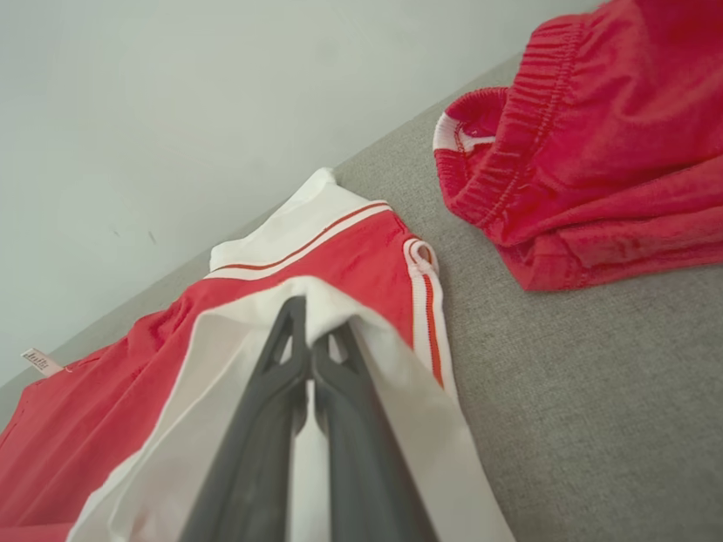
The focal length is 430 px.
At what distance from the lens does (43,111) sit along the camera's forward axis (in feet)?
1.490

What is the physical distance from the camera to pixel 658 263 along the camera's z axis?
0.479 ft

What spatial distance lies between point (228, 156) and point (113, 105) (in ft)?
0.428

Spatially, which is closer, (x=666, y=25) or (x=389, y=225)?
(x=666, y=25)

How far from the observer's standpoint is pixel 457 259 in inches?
7.97

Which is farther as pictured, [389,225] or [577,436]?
[389,225]

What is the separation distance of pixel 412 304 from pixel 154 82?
0.412m

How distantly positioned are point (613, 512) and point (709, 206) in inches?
3.64

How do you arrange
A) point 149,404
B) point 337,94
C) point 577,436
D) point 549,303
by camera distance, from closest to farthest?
point 577,436 < point 549,303 < point 149,404 < point 337,94

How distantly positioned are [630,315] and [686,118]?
0.062 metres

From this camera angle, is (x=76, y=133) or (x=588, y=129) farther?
(x=76, y=133)

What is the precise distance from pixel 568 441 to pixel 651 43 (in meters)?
0.126

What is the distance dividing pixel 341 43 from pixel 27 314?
1.986 feet

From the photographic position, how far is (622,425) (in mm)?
122

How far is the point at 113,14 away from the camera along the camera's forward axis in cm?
40.7

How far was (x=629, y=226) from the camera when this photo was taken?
0.145 metres

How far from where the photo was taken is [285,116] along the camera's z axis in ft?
1.528

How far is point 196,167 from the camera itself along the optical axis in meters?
0.496

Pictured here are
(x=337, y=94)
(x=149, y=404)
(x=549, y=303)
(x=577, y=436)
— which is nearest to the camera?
(x=577, y=436)

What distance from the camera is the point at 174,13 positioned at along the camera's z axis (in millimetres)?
410

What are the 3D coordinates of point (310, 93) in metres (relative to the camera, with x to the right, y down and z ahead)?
(-0.055, -0.183, 0.453)

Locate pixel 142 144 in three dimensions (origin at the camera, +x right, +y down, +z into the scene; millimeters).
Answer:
(-251, -146, 479)

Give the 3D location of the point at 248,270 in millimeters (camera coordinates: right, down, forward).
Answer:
(-76, -1, 280)
